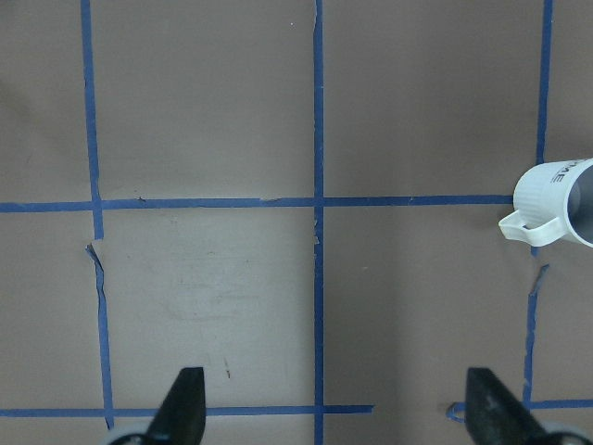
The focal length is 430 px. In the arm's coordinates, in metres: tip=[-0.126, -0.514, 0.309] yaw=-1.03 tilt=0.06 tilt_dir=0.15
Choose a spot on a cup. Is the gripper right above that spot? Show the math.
Cup: at (560, 204)
Spot straight below the gripper: (306, 258)
Offset right in the picture ≈ 0.226 m
Offset up in the picture ≈ 0.057 m
Picture right, in the arm's axes = (cos(yaw), sin(yaw)) = (cos(-1.03), sin(-1.03)) = (0.515, -0.857)
Picture up, in the arm's axes = (-sin(yaw), cos(yaw)) = (0.857, 0.515)
Move = offset right * picture right + offset up * picture up = 0.226 * (0.515, -0.857) + 0.057 * (0.857, 0.515) = (0.165, -0.164) m
New position = tip + move = (-0.126, -0.514) + (0.165, -0.164) = (0.039, -0.678) m
Length of the move = sqrt(0.165^2 + (-0.164)^2) = 0.233 m
Lined up (within 0.02 m)? 0.233 >= 0.02, so no
